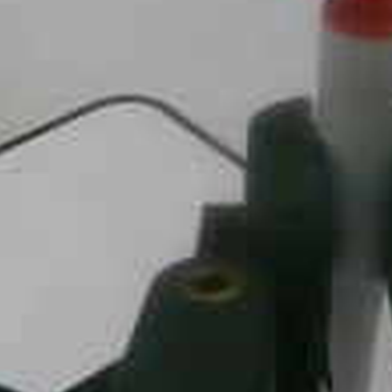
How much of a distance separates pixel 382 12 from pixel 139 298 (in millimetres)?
138

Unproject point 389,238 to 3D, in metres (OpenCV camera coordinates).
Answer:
(0.024, 0.005, 0.094)

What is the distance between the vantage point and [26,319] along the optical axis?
0.666ft

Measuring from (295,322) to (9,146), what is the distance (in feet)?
0.63

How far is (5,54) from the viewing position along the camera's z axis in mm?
305

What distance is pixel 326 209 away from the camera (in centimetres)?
7.8

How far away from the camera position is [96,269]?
21.4 cm

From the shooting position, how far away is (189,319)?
67mm

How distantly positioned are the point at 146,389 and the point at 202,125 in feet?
0.68

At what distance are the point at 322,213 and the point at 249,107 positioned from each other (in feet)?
0.64

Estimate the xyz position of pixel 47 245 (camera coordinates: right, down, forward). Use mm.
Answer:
(-40, 13, 222)

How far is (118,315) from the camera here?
201mm

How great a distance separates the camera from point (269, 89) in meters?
0.28

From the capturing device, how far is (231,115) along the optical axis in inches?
10.48
